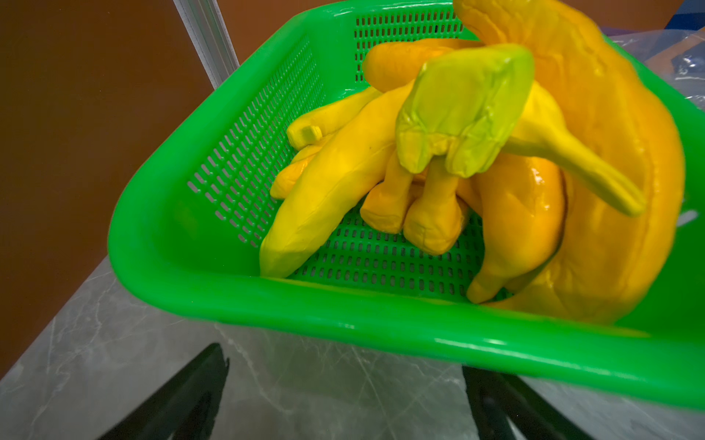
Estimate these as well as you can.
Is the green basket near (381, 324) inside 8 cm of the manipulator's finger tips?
yes
